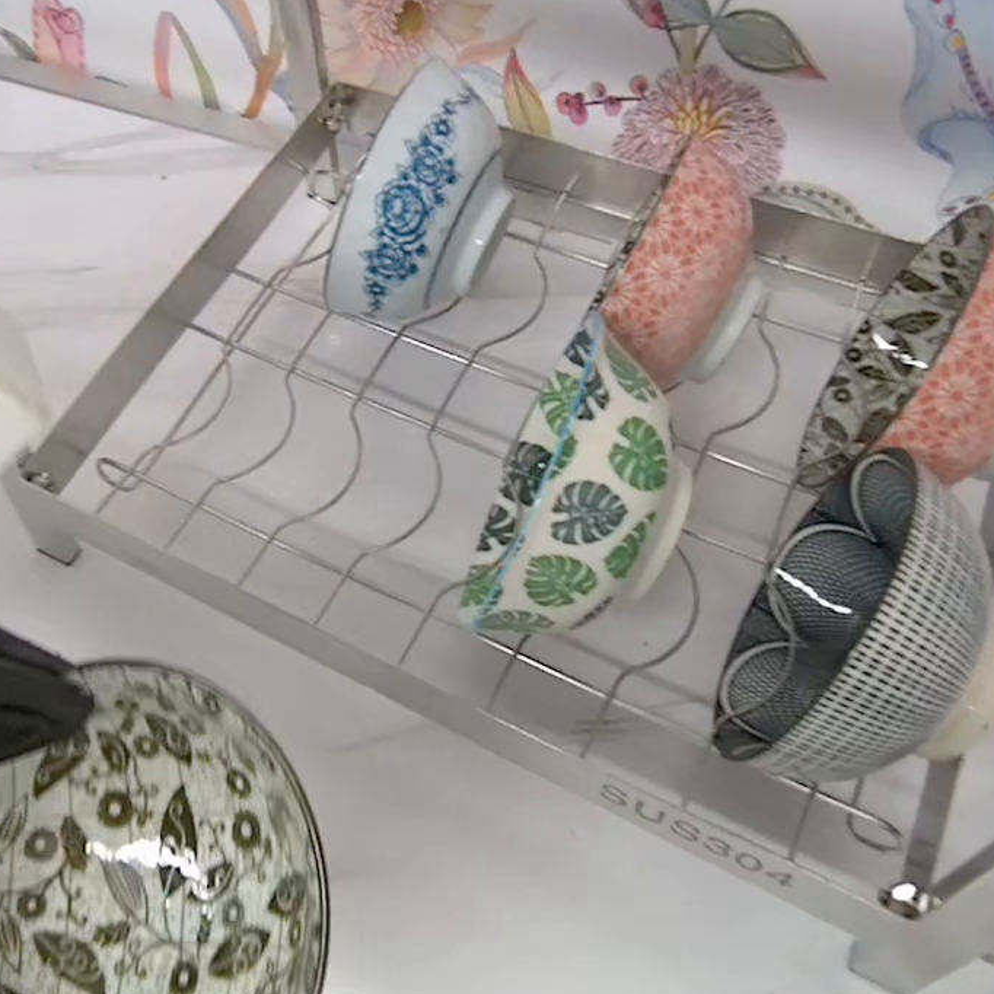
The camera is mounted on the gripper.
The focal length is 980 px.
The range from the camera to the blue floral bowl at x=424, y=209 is 42cm.
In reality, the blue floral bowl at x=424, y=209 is 7cm wide.
